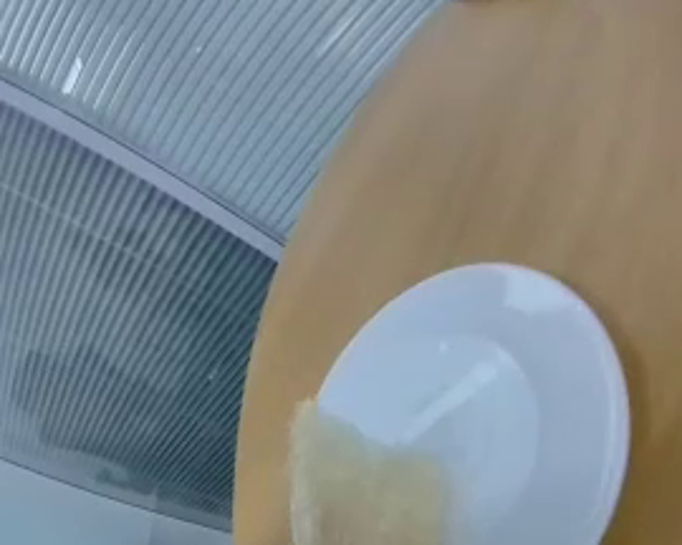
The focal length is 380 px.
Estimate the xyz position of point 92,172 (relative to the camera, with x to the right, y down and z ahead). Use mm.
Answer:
(-434, -198, 622)

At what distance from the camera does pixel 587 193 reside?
147 mm

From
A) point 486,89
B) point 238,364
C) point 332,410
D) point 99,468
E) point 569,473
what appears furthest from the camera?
point 99,468

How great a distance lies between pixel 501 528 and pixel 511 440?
0.092 ft

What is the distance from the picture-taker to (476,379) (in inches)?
5.20

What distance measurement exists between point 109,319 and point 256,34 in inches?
24.54

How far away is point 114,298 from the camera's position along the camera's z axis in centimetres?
73.8

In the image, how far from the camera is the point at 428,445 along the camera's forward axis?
5.19 inches

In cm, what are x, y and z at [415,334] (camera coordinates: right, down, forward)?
(3.4, 2.7, 17.0)

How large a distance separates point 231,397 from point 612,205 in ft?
3.071

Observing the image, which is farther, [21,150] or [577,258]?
[21,150]

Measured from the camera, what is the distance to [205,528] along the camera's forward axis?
1.194m

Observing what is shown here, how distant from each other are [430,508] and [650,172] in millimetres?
149

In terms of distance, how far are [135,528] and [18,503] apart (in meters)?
0.480

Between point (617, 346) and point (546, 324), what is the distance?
0.024m

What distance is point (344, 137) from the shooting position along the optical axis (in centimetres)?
53.3

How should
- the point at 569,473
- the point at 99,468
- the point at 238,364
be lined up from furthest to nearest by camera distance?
1. the point at 99,468
2. the point at 238,364
3. the point at 569,473

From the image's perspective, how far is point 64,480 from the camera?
38.29 inches

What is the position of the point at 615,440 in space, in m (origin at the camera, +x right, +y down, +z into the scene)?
(0.074, 0.040, 0.082)

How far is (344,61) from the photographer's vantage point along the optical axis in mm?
610

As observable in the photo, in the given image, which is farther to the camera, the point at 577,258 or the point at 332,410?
the point at 332,410

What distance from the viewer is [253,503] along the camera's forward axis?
0.211 meters

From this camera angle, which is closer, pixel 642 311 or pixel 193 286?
pixel 642 311
